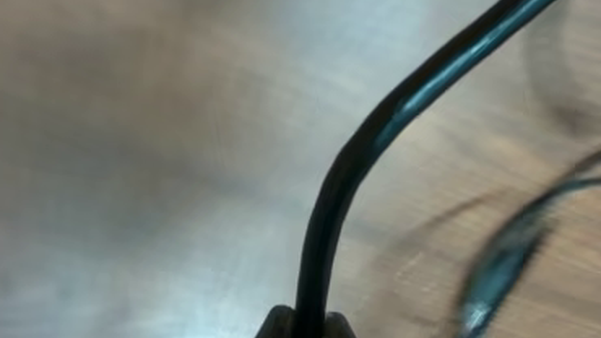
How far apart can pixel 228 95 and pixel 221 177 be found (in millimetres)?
45

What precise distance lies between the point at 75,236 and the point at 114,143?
5.5 cm

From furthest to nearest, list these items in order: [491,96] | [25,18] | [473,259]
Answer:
[473,259], [491,96], [25,18]

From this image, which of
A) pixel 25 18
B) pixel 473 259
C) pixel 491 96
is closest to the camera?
pixel 25 18

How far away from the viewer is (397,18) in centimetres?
27.2

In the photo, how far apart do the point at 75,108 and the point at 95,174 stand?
0.036 metres

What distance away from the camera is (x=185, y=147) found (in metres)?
0.279

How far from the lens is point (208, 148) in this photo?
280 mm

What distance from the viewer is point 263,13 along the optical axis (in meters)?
0.265

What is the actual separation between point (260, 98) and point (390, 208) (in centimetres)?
9.6

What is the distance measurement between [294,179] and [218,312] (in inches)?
3.52

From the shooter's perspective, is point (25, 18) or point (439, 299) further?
point (439, 299)

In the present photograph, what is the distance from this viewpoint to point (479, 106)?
289 mm

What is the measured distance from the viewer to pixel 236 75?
0.272 metres

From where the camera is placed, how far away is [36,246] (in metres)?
0.285

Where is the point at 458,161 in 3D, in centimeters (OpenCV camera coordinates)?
(9.0, -0.4, 29.7)

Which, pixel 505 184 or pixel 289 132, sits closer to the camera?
pixel 289 132

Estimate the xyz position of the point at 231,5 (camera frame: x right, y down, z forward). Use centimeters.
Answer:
(-3.4, -8.2, 26.2)

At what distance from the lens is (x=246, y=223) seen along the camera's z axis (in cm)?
29.4

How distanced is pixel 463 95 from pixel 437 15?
0.046 m

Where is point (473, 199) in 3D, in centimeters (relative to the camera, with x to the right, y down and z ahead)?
(10.0, 1.7, 30.4)

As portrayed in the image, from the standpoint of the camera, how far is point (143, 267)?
0.966 feet

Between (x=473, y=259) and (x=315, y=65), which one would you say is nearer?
(x=315, y=65)
